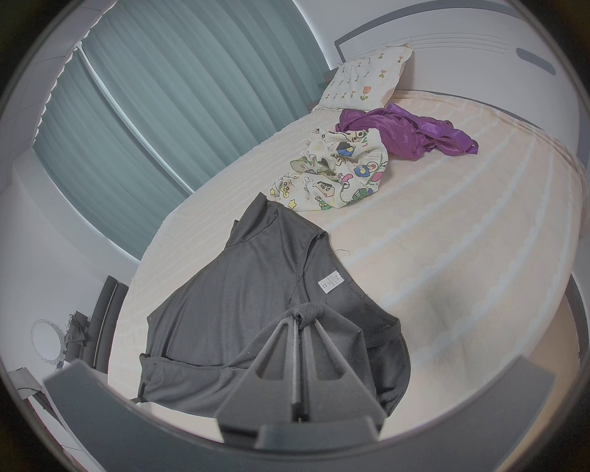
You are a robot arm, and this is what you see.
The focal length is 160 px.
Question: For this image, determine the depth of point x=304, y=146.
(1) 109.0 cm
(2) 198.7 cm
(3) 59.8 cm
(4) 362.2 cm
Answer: 3

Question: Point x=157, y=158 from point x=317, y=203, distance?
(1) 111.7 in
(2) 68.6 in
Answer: 2

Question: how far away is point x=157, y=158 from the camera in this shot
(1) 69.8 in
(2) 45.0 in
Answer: 2

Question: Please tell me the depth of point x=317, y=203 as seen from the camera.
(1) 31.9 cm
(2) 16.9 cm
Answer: 1

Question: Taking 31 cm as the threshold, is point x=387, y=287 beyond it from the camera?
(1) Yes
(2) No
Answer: 2

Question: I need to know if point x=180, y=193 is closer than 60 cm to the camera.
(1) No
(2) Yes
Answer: 1

